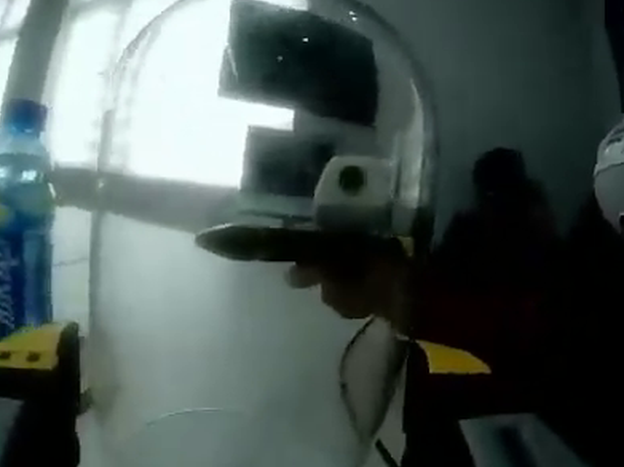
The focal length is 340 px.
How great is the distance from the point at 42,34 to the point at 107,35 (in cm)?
78.4

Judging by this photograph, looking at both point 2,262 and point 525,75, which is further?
point 525,75

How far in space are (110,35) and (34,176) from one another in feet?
6.62

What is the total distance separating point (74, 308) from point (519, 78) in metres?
1.71

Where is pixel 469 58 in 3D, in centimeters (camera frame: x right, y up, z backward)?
(74.5, 73.1, -124.2)

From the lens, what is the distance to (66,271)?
446 millimetres

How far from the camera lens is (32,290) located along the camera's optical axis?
0.18 metres

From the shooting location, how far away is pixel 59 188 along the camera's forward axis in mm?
1594

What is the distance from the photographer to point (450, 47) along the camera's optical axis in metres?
1.25

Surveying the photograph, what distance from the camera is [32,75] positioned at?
1585 millimetres

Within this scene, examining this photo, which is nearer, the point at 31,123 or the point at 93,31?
the point at 31,123

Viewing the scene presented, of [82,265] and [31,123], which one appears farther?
[82,265]

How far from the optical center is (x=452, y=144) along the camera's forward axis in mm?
1294

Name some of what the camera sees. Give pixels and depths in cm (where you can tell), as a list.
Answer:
- clear dome cover (262, 298)
- blue Mizone bottle (11, 231): 15.9 cm

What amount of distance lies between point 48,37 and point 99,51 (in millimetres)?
659

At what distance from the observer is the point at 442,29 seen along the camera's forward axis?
4.106ft

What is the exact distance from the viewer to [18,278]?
167 mm

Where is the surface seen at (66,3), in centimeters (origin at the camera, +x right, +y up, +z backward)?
(-171.5, 164.1, -151.9)
